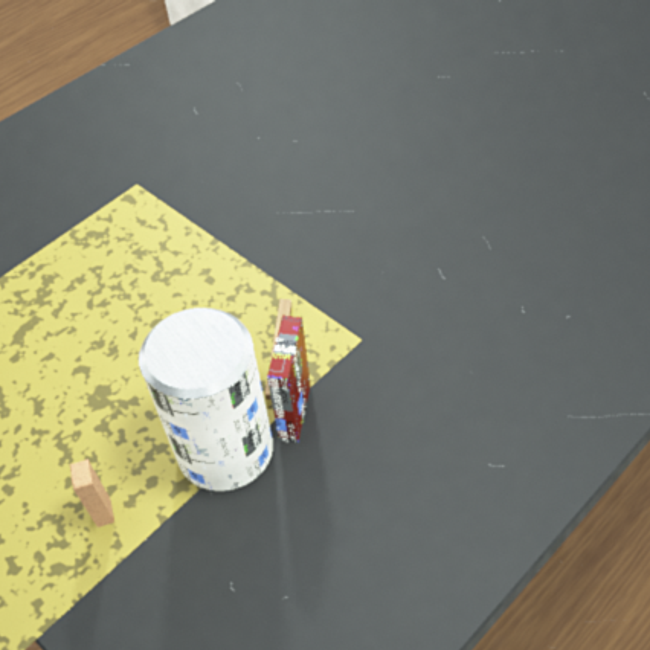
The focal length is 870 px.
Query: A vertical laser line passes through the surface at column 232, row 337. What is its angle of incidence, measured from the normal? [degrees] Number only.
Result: 0
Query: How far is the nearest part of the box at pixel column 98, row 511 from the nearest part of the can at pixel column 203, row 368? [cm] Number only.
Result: 5.0
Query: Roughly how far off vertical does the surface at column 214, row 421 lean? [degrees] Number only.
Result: 0
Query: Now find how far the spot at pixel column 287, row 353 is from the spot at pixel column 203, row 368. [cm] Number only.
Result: 7.1
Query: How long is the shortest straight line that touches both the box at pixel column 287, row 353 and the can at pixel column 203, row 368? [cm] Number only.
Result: 0.5
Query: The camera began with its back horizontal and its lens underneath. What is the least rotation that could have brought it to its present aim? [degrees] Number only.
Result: 38
